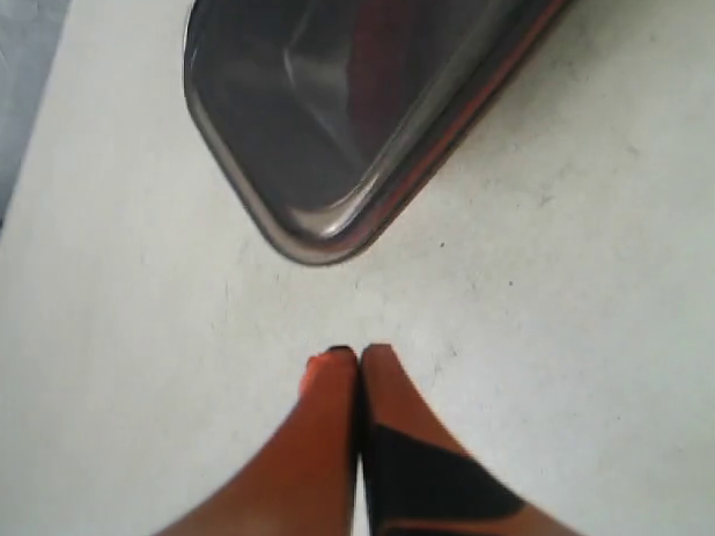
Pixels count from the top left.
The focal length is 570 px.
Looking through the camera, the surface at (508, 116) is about 245 mm away.
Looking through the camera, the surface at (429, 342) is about 281 mm away.
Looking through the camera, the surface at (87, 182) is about 480 mm away.
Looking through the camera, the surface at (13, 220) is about 582 mm away.
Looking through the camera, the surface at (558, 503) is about 248 mm away.
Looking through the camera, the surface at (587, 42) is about 222 mm away.
